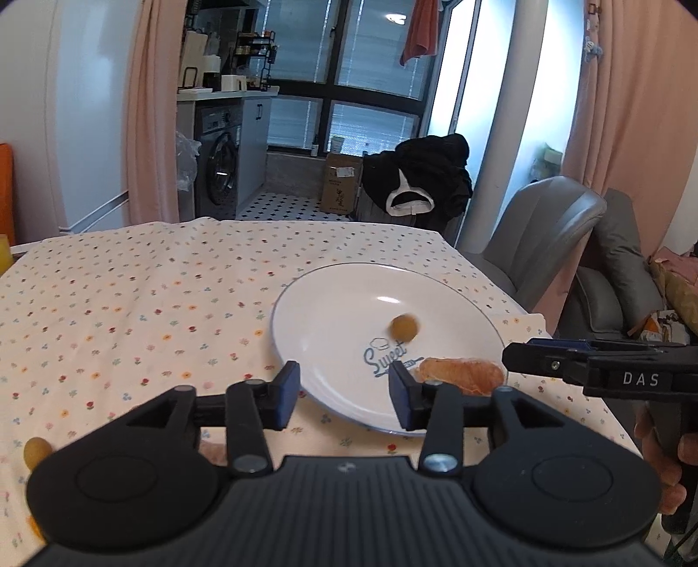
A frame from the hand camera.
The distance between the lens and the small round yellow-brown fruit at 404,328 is 11.7 inches.
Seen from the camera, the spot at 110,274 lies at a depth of 12.4 inches.
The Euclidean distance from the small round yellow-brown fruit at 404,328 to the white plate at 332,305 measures 2.8 inches.
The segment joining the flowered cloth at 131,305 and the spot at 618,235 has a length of 61.7 inches.
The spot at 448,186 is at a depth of 43.8 inches.
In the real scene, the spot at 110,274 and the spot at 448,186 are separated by 43.3 inches, point to point.
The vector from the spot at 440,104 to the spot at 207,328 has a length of 93.5 inches.
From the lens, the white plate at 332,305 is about 12.3 inches away.
